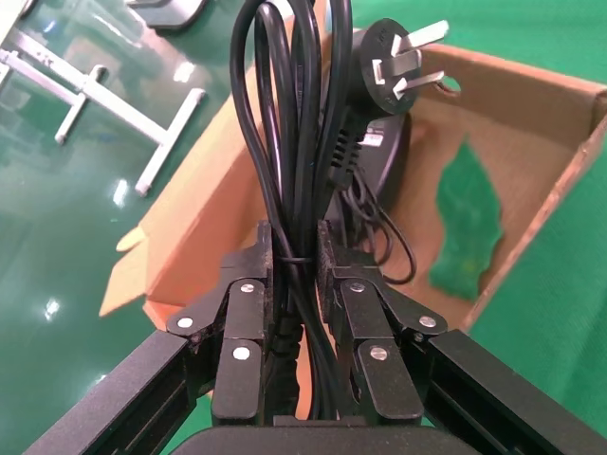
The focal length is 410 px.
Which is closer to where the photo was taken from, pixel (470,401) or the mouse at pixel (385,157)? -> Pixel (470,401)
